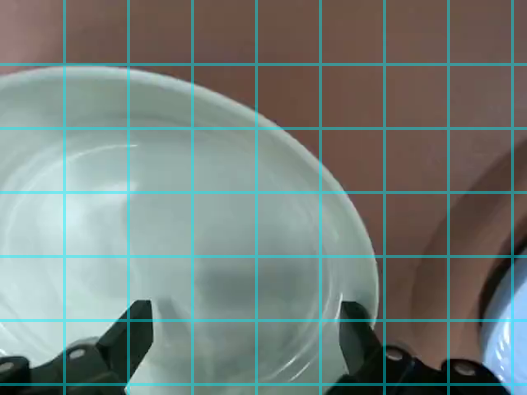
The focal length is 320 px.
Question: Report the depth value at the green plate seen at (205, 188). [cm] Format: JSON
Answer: {"answer_cm": 13.4}

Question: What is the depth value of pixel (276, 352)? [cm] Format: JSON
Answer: {"answer_cm": 16.2}

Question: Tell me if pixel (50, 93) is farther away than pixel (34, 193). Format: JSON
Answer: {"answer": false}

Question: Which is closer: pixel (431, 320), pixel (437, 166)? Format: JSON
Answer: {"answer": "pixel (437, 166)"}

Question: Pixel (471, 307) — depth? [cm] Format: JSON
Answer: {"answer_cm": 16.9}

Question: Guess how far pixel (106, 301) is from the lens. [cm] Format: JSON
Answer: {"answer_cm": 15.1}

